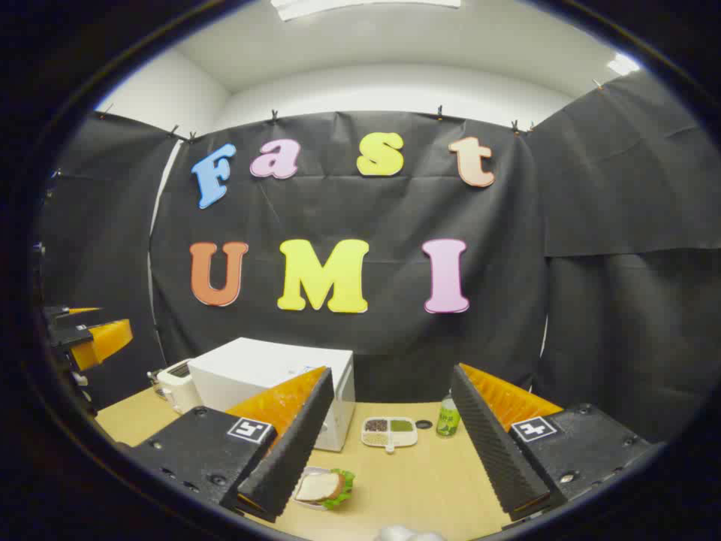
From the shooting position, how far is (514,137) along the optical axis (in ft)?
2.726

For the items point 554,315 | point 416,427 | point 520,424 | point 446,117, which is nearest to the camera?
point 520,424

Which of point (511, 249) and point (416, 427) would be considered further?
point (511, 249)

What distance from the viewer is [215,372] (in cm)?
48.0

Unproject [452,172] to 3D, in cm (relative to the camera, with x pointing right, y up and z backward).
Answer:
(37.5, 47.3, -88.5)

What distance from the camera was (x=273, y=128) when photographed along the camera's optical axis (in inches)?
37.68

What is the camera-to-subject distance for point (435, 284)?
85.9 cm

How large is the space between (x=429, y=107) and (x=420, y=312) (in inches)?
44.05

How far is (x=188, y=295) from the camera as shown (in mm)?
973

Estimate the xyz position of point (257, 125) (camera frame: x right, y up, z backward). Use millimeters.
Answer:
(-573, 870, -974)

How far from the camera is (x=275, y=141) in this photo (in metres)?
0.950

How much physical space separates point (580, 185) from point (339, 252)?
0.996 meters

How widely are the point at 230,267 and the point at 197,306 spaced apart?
30.4 centimetres

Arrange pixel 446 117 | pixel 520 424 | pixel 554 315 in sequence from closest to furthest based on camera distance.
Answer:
pixel 520 424 → pixel 554 315 → pixel 446 117

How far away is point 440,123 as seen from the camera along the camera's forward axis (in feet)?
2.973

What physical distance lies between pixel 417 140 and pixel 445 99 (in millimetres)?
408

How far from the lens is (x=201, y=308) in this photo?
964 millimetres

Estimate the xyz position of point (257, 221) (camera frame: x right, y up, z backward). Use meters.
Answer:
(-0.442, 0.238, -0.950)

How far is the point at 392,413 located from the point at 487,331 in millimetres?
505

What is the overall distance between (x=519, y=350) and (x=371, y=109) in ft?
4.709

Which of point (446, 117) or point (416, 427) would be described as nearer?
point (416, 427)

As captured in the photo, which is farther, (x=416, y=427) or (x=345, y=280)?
(x=345, y=280)

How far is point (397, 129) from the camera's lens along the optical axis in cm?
91.8
